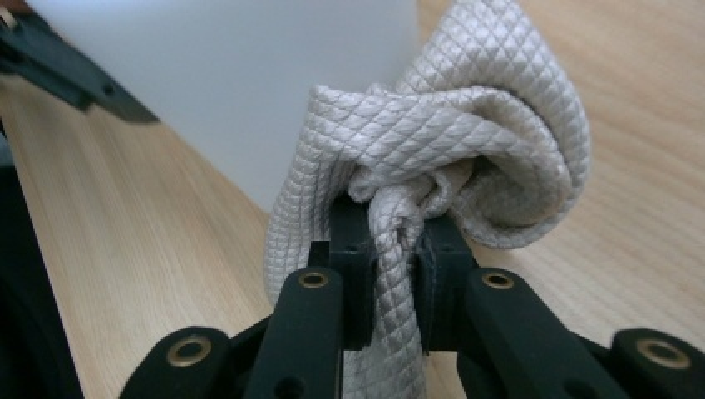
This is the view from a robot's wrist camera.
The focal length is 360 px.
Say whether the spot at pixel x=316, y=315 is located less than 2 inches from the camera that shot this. no
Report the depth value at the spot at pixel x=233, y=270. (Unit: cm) 16.6
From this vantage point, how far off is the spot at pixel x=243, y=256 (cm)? 16.7
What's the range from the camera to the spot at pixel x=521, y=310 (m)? 0.062
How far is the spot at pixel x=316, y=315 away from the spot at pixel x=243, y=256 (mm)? 115
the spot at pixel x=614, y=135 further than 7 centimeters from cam yes
